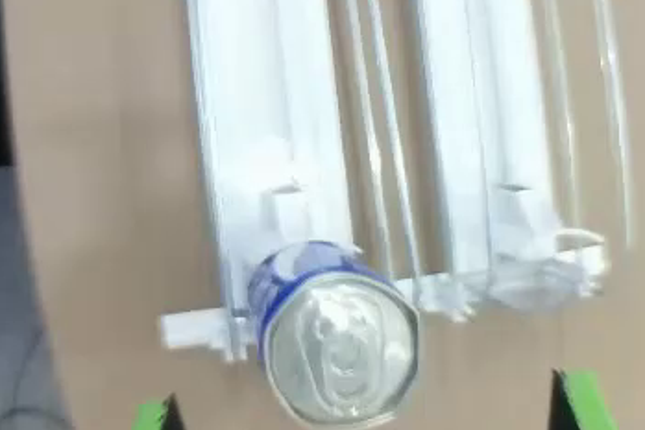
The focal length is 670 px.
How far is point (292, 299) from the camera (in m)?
0.200
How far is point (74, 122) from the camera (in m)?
0.312
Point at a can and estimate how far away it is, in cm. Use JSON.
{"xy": [335, 329], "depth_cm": 20.3}
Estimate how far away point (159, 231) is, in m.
0.326
